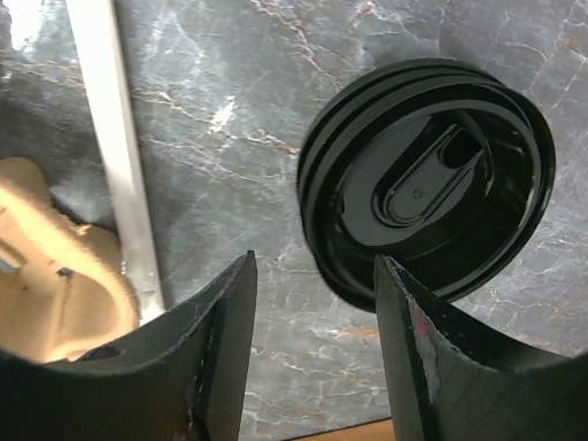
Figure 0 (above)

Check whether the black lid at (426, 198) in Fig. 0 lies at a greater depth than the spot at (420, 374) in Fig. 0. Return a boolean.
True

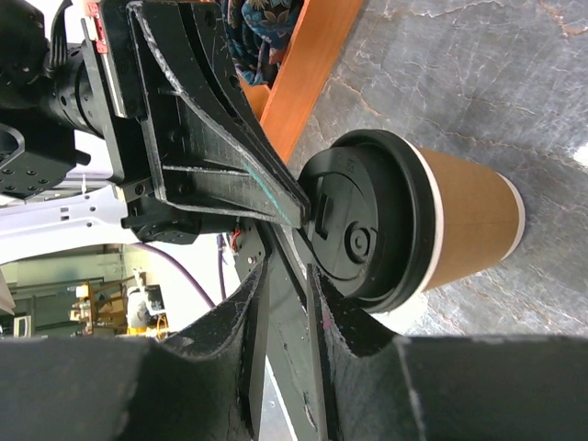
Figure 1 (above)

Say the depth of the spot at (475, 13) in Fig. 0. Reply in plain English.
The spot at (475, 13) in Fig. 0 has a depth from the camera of 15.2 cm.

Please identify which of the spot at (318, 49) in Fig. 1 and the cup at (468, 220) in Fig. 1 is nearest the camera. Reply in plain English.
Comparing the spot at (318, 49) in Fig. 1 and the cup at (468, 220) in Fig. 1, the smaller distance from the camera belongs to the cup at (468, 220) in Fig. 1.

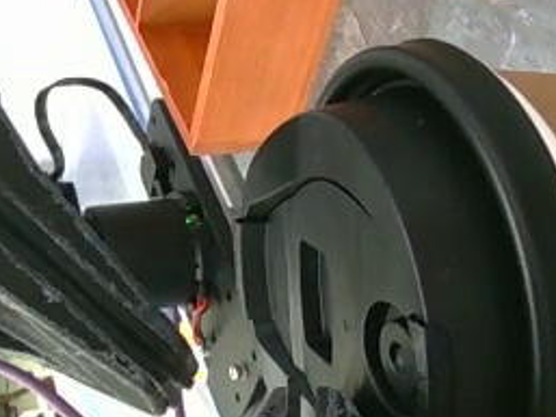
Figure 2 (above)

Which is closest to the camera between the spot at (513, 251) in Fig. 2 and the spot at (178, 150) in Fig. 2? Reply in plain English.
Between the spot at (513, 251) in Fig. 2 and the spot at (178, 150) in Fig. 2, the one more in the foreground is the spot at (513, 251) in Fig. 2.

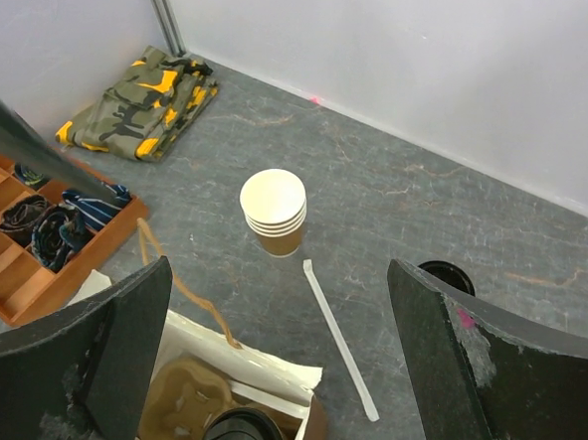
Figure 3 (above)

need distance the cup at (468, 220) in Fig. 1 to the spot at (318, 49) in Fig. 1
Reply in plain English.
From the cup at (468, 220) in Fig. 1 to the spot at (318, 49) in Fig. 1 it is 22.5 cm.

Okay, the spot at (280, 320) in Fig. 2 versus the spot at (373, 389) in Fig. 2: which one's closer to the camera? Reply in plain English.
The nearer to the camera, of the spot at (280, 320) in Fig. 2 and the spot at (373, 389) in Fig. 2, is the spot at (373, 389) in Fig. 2.

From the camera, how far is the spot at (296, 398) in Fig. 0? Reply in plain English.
The distance between the camera and the spot at (296, 398) in Fig. 0 comes out to 28.9 cm.

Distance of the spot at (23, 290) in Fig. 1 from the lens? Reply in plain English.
The distance between the lens and the spot at (23, 290) in Fig. 1 is 497.7 cm.

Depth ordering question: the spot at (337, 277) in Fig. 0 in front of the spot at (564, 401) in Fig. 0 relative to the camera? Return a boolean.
False

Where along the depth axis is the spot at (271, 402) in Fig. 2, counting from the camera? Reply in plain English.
The depth of the spot at (271, 402) in Fig. 2 is 13.0 cm.

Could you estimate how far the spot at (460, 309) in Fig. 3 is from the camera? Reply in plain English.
The distance between the camera and the spot at (460, 309) in Fig. 3 comes out to 9.5 cm.

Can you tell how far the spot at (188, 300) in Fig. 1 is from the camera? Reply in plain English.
The camera sees the spot at (188, 300) in Fig. 1 at a depth of 75.6 cm.

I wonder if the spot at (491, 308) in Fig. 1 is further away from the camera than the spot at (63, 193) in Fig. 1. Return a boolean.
False

